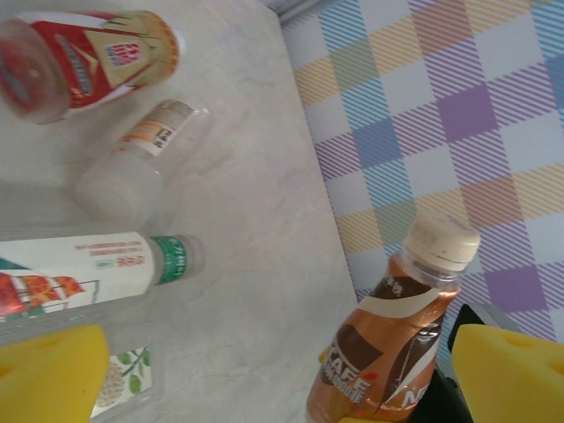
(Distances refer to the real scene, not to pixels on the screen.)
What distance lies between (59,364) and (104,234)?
6.22 inches

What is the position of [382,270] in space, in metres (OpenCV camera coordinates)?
(0.234, 0.127, 0.765)

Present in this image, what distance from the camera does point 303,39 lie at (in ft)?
2.536

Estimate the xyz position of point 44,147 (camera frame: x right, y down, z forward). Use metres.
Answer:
(-0.176, -0.049, 0.259)

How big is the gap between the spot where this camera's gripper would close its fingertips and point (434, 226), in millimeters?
113

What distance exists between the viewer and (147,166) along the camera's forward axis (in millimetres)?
269

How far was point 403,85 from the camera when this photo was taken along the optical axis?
693 millimetres

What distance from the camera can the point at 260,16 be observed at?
666 millimetres

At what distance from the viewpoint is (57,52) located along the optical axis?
0.214 meters

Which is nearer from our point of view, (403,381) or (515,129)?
(403,381)

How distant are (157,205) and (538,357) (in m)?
0.322

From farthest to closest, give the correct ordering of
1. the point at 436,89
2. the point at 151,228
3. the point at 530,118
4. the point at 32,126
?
1. the point at 436,89
2. the point at 530,118
3. the point at 151,228
4. the point at 32,126

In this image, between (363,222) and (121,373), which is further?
(363,222)

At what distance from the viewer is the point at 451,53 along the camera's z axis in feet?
2.119

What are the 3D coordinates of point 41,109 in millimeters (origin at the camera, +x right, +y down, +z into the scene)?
(-164, -72, 239)

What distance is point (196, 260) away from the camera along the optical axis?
0.304m

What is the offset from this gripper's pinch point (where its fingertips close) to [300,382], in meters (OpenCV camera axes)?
(0.033, 0.205, 0.393)

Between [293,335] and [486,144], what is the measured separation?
500mm

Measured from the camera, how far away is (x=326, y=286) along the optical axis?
0.633 meters

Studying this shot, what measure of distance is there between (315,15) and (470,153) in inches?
17.24

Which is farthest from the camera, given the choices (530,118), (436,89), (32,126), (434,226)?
(436,89)

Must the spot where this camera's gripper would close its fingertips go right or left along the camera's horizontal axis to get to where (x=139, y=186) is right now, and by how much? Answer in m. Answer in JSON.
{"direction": "left", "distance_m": 0.105}

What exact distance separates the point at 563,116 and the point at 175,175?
0.645 meters

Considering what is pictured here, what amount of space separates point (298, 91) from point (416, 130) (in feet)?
0.853

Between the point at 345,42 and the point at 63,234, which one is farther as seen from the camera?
the point at 345,42

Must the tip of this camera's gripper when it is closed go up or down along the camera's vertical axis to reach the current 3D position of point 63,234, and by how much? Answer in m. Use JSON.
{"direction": "up", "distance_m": 0.022}

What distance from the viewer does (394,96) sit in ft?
2.310
